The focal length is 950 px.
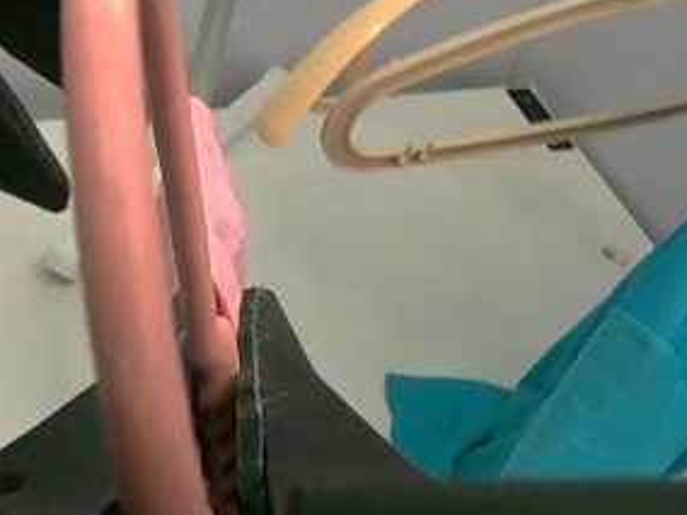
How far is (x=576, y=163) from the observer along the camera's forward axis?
1.066 m

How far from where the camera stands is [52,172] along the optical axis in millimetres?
310

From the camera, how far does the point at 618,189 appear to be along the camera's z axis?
1.050 meters

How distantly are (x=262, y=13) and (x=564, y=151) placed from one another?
1.223 ft

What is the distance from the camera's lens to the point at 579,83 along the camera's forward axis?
107.4cm

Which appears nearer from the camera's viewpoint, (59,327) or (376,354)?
(59,327)

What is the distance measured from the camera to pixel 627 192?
103.5 centimetres

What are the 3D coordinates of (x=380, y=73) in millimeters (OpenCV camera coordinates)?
(19, -94, 483)

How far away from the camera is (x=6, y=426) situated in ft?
2.254

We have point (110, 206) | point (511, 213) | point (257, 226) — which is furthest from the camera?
point (511, 213)

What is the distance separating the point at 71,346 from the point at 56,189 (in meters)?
0.458

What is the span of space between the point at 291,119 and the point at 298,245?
38.8cm

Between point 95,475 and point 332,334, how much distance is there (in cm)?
74.3

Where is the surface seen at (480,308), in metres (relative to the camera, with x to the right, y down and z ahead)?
(0.123, 0.045, 0.880)

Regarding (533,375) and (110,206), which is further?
(533,375)

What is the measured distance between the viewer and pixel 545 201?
100.6cm

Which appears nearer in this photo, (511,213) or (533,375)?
(533,375)

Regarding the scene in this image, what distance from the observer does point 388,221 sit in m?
0.931

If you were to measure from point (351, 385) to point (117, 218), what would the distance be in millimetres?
733

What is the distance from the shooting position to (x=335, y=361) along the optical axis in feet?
2.622

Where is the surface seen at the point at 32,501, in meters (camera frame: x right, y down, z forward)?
(-0.013, 0.010, 0.039)

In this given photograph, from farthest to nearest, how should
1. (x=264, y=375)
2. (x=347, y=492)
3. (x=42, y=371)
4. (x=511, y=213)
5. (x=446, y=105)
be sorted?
1. (x=446, y=105)
2. (x=511, y=213)
3. (x=42, y=371)
4. (x=264, y=375)
5. (x=347, y=492)

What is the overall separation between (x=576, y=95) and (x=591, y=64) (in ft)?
0.138
